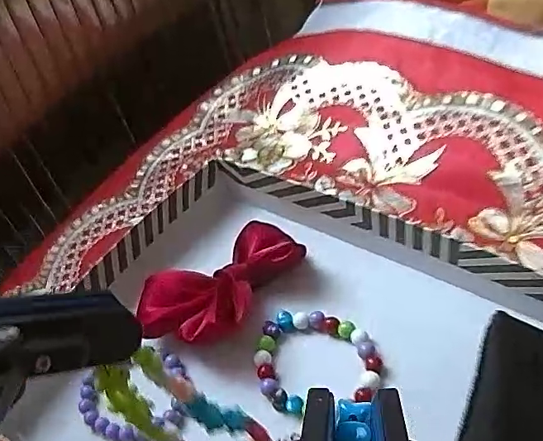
1. I want to know how far the surface at (227,296) is from the camera.
28.1 centimeters.
2. What depth would a depth sensor at the camera report for the surface at (456,190)?
32.0 centimeters.
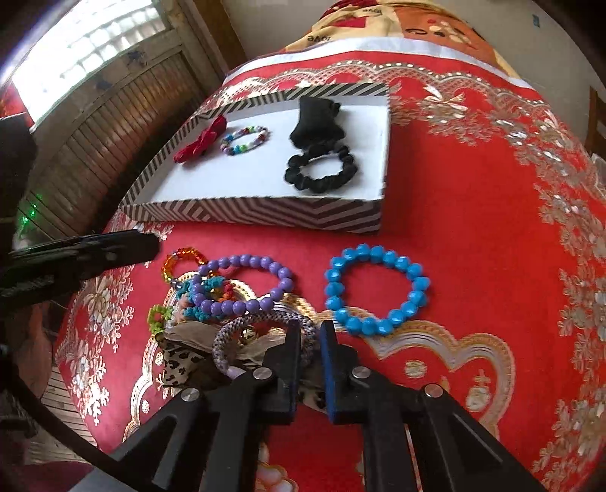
3. I want to know how far the surface at (444,220) is from the camera.
15.2 centimeters.
4. What depth would a depth sensor at the camera report for the surface at (433,237)?
14.9 centimeters.
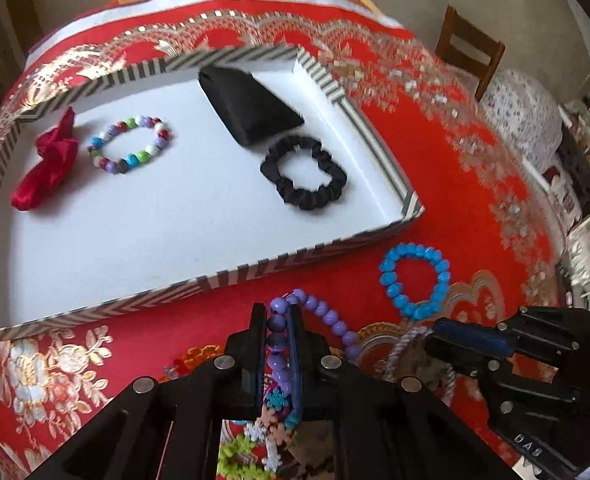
5. I want to know how far the surface at (299,131) is from the camera.
21.7 centimeters.
6. What depth would a depth sensor at the camera report for the surface at (150,317)?
13.4 centimeters.
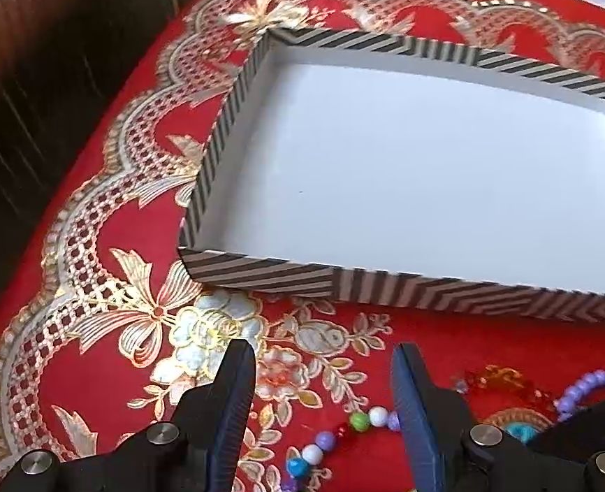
7. I want to know how far the surface at (320,196) is from the camera.
26.7 centimeters.
8. What depth would a depth sensor at the camera report for the surface at (447,286)?
19.3 centimeters.
